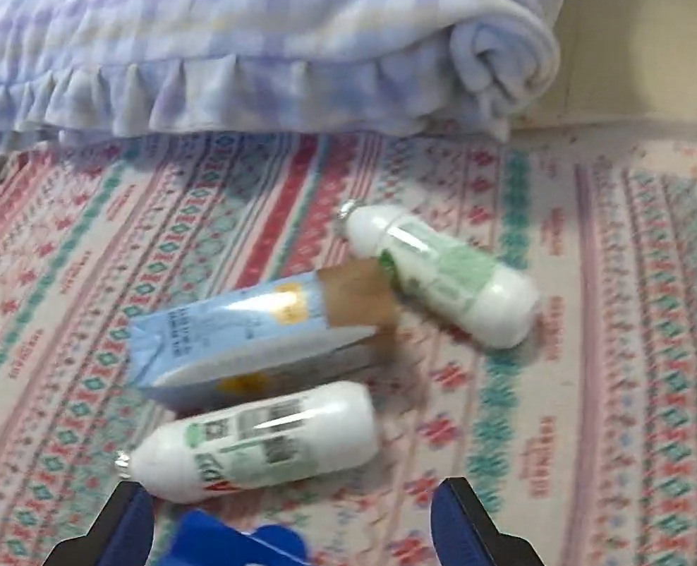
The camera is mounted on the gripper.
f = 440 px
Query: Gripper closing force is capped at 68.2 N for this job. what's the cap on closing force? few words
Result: 68.2 N
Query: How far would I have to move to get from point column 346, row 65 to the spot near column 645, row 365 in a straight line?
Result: Around 25.1 cm, point to point.
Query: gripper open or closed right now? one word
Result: Open
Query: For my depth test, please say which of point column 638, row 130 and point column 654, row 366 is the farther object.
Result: I'd go with point column 638, row 130.
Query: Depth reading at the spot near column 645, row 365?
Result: Its depth is about 23.3 cm.
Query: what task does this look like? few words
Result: Probably picking up bottles and a carton
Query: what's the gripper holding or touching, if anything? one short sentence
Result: It doesn't appear to be holding any of the bottles or the carton.
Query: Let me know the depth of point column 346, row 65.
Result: 28.3 cm.
